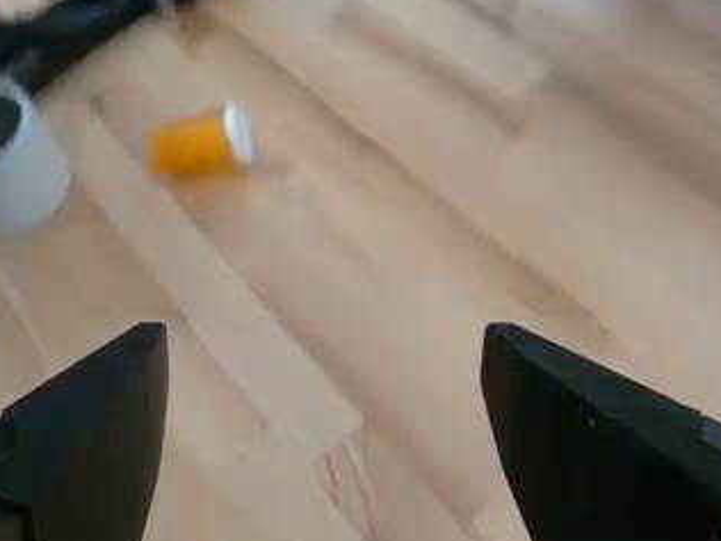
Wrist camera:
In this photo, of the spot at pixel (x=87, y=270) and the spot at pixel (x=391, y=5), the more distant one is the spot at pixel (x=391, y=5).
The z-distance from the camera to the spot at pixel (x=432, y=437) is 44 centimeters.
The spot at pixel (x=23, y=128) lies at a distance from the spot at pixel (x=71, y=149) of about 8 centimeters.
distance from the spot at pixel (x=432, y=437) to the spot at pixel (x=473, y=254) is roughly 12 centimeters
